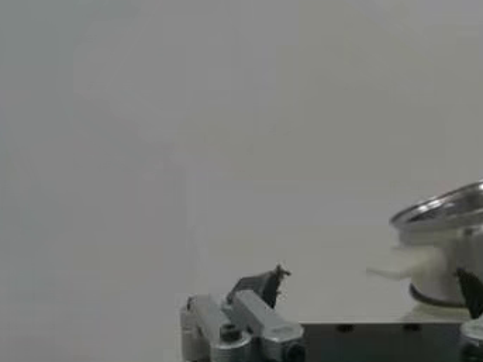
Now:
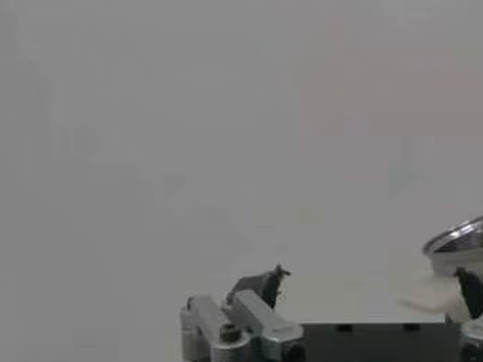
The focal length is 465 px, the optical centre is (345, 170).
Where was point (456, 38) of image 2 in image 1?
[432, 19]
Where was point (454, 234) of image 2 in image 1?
[422, 208]
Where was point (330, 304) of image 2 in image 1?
[300, 279]
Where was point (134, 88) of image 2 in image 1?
[104, 56]
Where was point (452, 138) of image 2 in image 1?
[425, 118]
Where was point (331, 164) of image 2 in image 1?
[304, 139]
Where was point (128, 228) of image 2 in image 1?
[97, 199]
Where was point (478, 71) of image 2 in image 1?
[452, 52]
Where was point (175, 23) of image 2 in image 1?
out of view
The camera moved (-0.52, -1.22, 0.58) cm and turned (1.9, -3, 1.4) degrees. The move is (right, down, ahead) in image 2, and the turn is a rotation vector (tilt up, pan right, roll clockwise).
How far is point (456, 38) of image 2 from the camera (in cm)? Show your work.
In image 1: (432, 19)
Lens distortion: small
Without the rotation = (432, 19) rotated by (-1.9, 3, -1.4) degrees = (453, 32)
Disparity in y = 32 - 38 = -6 px, too small to triangulate
Depth by eye ≈ 77.5 cm
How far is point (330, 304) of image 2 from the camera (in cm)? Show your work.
In image 1: (300, 279)
Lens distortion: small
Without the rotation = (300, 279) rotated by (-1.9, 3, -1.4) degrees = (327, 296)
Disparity in y = 296 - 304 = -8 px, too small to triangulate
Depth by eye ≈ 71.2 cm
